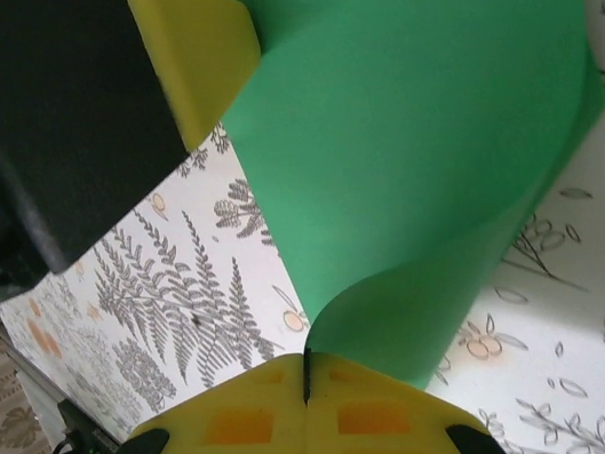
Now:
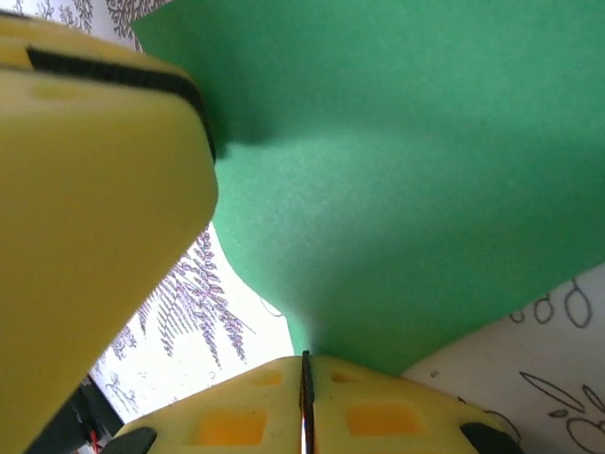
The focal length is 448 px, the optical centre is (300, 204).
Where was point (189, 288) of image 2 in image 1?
[227, 328]
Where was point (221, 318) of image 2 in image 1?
[255, 345]
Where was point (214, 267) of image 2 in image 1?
[247, 307]
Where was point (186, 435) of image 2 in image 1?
on the gripper
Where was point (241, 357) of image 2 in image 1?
hidden
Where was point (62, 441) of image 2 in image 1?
out of view
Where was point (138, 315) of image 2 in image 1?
[178, 364]
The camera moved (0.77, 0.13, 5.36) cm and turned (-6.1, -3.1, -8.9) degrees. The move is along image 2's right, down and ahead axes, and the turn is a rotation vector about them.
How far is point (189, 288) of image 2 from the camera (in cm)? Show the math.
In image 1: (227, 328)
Lens distortion: small
Without the rotation = (227, 328) rotated by (6.1, 3.1, 8.9) degrees = (239, 267)
Disparity in x = 239 - 189 = 50 px
Pixels from centre = 239 - 300 = -61 px
Depth = (focal length * move right - pixels from centre * move ahead) / disparity = (448 * 0.77 - (-61) * 5.36) / 50 = (344.96 - (-326.96)) / 50 = 671.92 / 50 = 13.4 cm
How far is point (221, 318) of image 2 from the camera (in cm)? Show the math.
In image 1: (255, 345)
Lens distortion: small
Without the rotation = (255, 345) rotated by (6.1, 3.1, 8.9) degrees = (263, 287)
Disparity in x = 263 - 221 = 42 px
Pixels from centre = 263 - 300 = -37 px
Depth = (focal length * move right - pixels from centre * move ahead) / disparity = (448 * 0.77 - (-37) * 5.36) / 42 = (344.96 - (-198.32)) / 42 = 543.28 / 42 = 12.9 cm
